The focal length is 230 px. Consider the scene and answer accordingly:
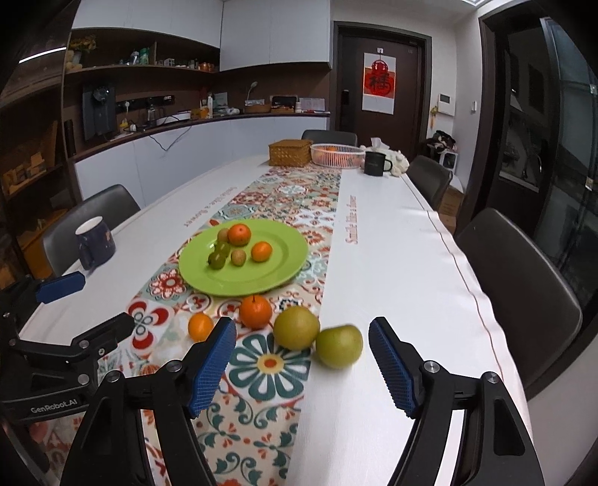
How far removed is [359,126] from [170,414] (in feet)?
8.413

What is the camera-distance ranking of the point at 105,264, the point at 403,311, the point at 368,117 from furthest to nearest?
the point at 368,117 → the point at 105,264 → the point at 403,311

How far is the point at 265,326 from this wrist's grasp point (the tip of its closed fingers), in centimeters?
16.1

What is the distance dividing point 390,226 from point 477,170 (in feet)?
5.231

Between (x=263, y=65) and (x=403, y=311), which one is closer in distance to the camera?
(x=403, y=311)

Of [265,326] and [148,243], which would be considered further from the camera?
[148,243]

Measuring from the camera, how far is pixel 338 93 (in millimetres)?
1840

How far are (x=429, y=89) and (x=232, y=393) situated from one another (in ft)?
8.428

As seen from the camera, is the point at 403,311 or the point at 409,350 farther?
the point at 403,311

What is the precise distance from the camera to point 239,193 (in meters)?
0.664

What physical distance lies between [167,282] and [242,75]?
241.6 cm

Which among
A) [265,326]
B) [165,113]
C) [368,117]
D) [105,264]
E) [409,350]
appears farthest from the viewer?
[368,117]

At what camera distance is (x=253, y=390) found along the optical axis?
0.204 m

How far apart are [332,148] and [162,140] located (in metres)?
1.027

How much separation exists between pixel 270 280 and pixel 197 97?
2.427 m

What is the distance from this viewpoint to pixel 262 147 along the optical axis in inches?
76.72

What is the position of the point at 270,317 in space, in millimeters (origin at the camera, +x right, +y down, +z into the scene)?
(-38, 71, 267)

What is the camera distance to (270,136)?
188.1 cm

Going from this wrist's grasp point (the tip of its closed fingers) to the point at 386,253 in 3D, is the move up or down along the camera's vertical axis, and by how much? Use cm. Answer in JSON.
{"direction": "up", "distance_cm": 4.4}

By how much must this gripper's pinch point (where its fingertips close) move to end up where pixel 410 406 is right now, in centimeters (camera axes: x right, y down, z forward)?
(3.6, 1.5, -6.8)

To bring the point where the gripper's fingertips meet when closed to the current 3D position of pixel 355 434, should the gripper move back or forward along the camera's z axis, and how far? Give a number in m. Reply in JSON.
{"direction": "forward", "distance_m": 0.037}

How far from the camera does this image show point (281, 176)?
2.675 feet

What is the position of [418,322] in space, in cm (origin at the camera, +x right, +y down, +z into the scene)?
(16.0, 8.9, 28.0)

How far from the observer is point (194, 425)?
0.163m

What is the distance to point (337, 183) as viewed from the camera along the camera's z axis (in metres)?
0.756

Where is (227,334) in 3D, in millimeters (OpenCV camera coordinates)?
(-36, 37, 103)

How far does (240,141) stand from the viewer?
76.16 inches
